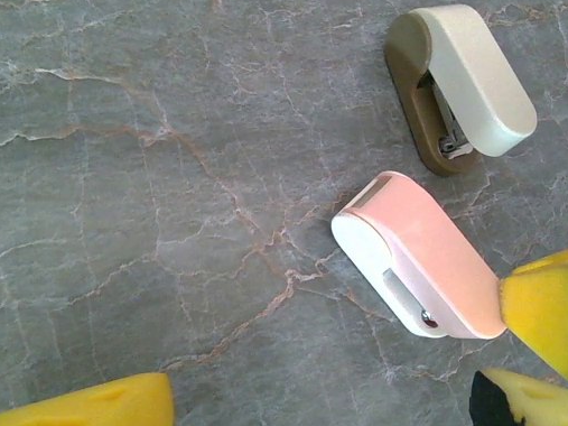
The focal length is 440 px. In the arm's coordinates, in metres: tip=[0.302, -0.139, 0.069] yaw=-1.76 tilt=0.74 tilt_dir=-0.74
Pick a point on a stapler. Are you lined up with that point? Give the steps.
Stapler: at (466, 103)
Spot straight below the gripper: (245, 362)
Gap right in the picture ≈ 0.070 m
Gap up in the picture ≈ 0.090 m
Picture right, in the arm's axes = (cos(yaw), sin(yaw)) = (cos(-1.76), sin(-1.76)) = (-0.188, -0.982)
Picture up, in the arm's axes = (-sin(yaw), cos(yaw)) = (0.982, -0.188)
Move = gap right * picture right + gap up * picture up = 0.070 * (-0.188, -0.982) + 0.090 * (0.982, -0.188) = (0.075, -0.086) m
New position = tip + move = (0.302, -0.139) + (0.075, -0.086) = (0.377, -0.225) m
Length of the move = sqrt(0.075^2 + (-0.086)^2) = 0.114 m
Lined up (within 0.02 m)? 0.114 >= 0.02, so no
